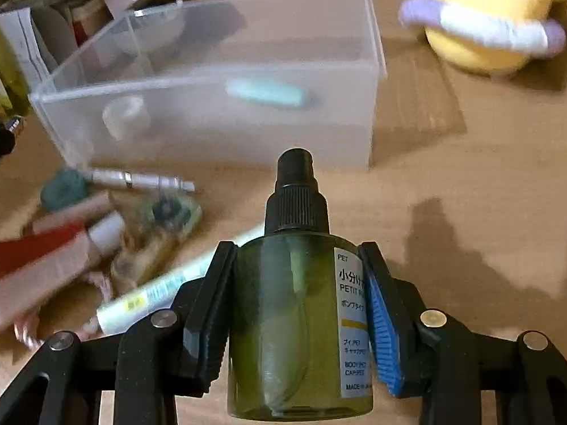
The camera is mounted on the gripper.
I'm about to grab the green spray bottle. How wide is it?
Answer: 37 millimetres
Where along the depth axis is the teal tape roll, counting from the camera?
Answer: 226 millimetres
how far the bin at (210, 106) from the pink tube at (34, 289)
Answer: 156 millimetres
